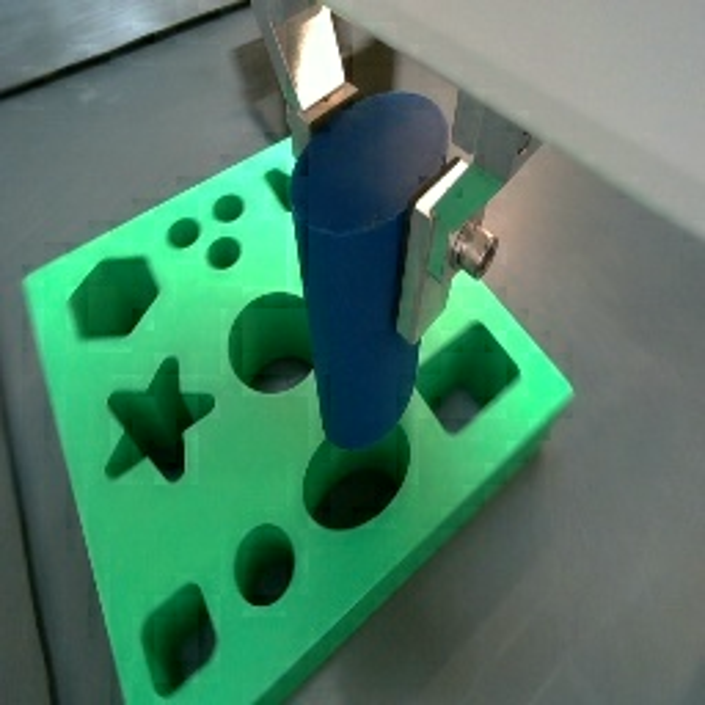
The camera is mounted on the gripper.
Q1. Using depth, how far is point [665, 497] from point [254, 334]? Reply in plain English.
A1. The estimated distance from point [254, 334] to point [665, 497] is 25.4 cm.

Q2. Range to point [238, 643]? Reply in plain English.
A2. The image puts point [238, 643] at a depth of 17.3 cm.

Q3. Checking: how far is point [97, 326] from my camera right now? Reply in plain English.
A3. From where the picture was taken, point [97, 326] is about 27.6 cm away.

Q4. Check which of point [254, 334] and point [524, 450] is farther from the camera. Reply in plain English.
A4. Between point [254, 334] and point [524, 450], the one lying at greater depth is point [254, 334].

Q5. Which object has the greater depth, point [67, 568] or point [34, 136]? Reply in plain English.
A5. Depth comparison of point [67, 568] and point [34, 136]: the farther is point [34, 136].

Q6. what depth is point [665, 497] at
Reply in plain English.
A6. Relative to the camera, point [665, 497] sits at a depth of 25.0 cm.

